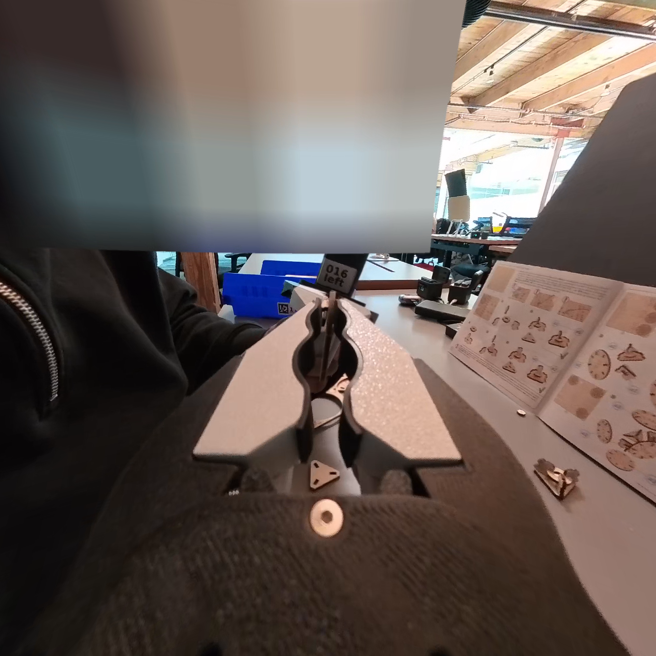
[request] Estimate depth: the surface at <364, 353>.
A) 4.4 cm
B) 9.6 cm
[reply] B
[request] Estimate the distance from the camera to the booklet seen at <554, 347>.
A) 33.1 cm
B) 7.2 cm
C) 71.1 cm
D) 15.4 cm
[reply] A
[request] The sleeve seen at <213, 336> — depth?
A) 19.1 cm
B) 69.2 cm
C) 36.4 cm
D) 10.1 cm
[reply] C
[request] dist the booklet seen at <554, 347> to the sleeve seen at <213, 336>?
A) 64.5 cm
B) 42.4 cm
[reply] B
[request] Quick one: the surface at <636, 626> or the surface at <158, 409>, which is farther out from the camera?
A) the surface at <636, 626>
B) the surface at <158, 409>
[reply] B
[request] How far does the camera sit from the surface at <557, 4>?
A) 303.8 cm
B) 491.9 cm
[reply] A
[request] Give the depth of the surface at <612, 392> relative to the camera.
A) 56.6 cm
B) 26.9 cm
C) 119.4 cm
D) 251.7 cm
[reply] B
